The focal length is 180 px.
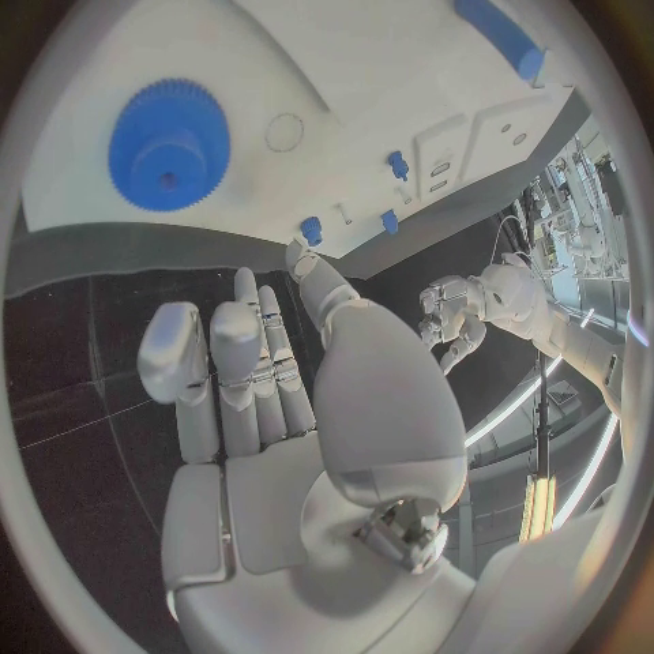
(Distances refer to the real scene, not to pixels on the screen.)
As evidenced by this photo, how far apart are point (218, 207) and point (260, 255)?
11.0 centimetres

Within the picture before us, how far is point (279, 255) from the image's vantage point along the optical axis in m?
0.25

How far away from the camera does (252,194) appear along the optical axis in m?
0.12

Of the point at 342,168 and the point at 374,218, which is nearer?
the point at 342,168

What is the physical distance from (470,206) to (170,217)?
52.3 centimetres

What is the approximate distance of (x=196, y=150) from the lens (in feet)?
0.18

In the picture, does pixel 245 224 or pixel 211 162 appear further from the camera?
pixel 245 224

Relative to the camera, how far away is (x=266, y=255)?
23.3cm

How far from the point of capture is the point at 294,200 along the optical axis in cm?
15.2

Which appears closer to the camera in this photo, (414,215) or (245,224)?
(245,224)

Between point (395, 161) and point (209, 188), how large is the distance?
0.15 m

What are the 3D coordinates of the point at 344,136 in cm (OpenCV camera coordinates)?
(1.6, -10.6, 10.2)

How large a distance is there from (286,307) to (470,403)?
4.176 feet

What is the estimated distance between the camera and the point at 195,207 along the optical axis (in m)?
0.10

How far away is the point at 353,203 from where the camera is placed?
0.625 feet

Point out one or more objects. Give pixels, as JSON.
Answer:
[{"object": "toothed gear", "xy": [168, 145]}, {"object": "board", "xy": [354, 82]}]

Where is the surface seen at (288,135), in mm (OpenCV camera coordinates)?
(-20, -93, 88)

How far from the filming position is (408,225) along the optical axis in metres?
0.32
